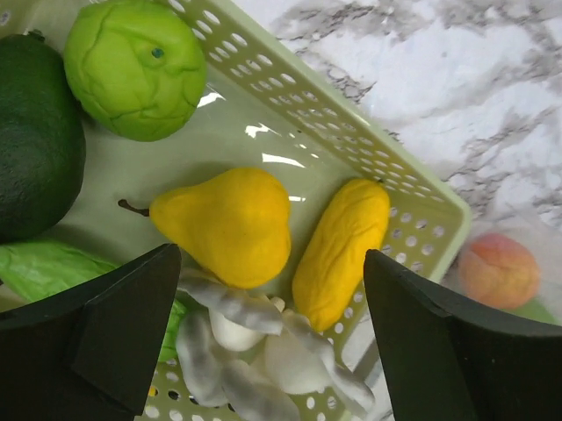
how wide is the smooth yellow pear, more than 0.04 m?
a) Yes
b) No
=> a
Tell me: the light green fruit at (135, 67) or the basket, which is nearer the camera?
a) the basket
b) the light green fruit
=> b
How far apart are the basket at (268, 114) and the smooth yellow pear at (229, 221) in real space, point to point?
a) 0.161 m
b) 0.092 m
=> b
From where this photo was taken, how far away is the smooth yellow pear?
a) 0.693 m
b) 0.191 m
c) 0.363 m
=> b
